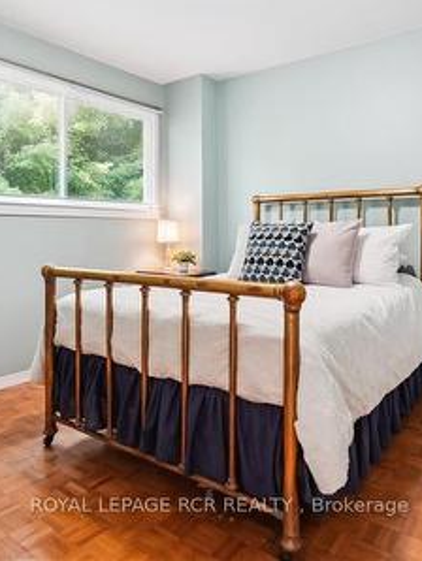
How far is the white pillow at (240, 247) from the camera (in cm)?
295.5
